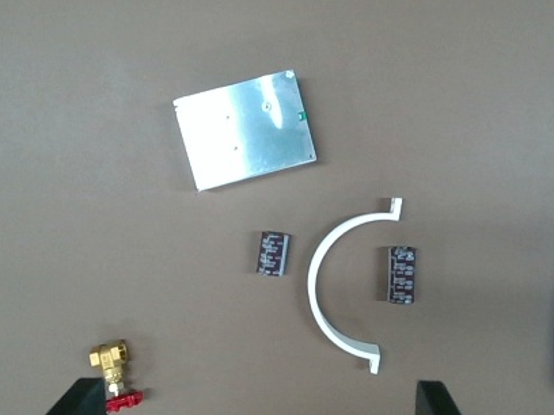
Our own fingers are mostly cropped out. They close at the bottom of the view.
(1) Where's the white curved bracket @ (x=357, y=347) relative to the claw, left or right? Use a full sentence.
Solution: Horizontally, the white curved bracket @ (x=357, y=347) is offset from the gripper to the right.
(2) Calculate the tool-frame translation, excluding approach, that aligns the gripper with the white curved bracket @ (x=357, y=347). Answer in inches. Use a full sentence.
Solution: The alignment correction needed for the white curved bracket @ (x=357, y=347) in the gripper frame is 3.2 inches right and 5.1 inches down.
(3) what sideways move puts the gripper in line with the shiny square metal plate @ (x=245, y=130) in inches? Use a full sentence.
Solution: Relative to the jaws, the side-to-side position of the shiny square metal plate @ (x=245, y=130) is 1.6 inches left.
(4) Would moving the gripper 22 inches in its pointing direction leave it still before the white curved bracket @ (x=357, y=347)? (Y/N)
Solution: N
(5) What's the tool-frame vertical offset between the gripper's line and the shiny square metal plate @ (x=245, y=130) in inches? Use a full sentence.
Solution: In the wrist view, the vertical jog that puts the tool tip in line with the shiny square metal plate @ (x=245, y=130) is 4.4 inches up.
